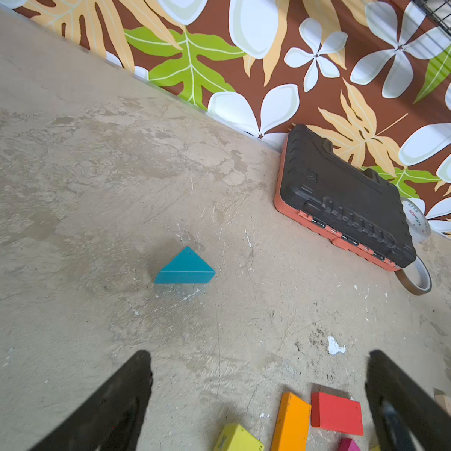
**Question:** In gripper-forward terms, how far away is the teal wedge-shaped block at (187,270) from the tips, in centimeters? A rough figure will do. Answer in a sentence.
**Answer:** Along where the gripper points, the separation between its tips and the teal wedge-shaped block at (187,270) is 15 centimeters.

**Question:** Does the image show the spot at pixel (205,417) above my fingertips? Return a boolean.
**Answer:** False.

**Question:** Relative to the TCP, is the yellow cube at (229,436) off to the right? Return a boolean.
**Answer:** False

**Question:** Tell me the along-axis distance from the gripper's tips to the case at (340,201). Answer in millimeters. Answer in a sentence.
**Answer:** The approach-axis offset between the TCP and the case at (340,201) is 315 millimeters.

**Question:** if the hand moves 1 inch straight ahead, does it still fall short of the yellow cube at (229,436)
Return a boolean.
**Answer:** True

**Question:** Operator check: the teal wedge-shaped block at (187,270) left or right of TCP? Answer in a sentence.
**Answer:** To line up with the teal wedge-shaped block at (187,270), the gripper must shift left.

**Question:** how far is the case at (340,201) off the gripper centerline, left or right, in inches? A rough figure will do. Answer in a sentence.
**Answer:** I need to move sideways to line up with the case at (340,201), and the move is 5 inches to the right.

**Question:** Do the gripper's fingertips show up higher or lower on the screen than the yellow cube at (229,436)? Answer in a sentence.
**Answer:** The gripper's fingertips are higher in the photo.

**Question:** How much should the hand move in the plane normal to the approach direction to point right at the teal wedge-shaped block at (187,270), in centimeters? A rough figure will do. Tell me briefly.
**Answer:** Move 7 centimeters to the left and 7 centimeters down.

